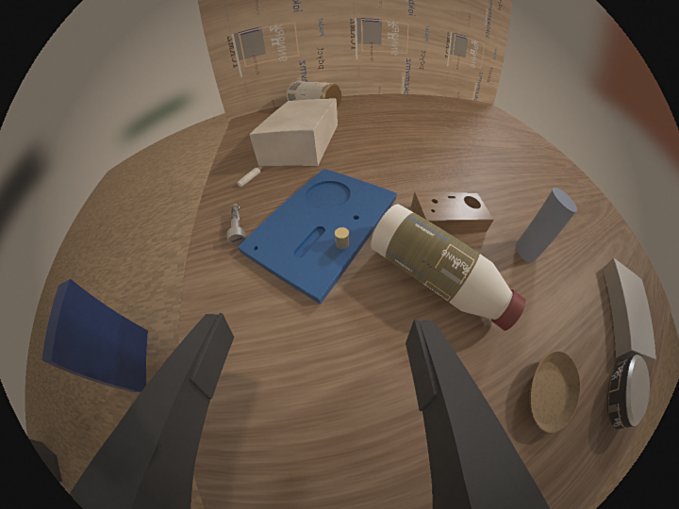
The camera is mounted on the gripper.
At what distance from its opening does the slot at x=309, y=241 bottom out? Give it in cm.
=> roughly 0.4cm
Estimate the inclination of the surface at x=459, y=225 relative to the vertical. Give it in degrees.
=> roughly 0°
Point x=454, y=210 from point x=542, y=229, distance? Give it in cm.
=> roughly 9.7cm
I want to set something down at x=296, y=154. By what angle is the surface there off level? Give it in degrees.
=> roughly 90°
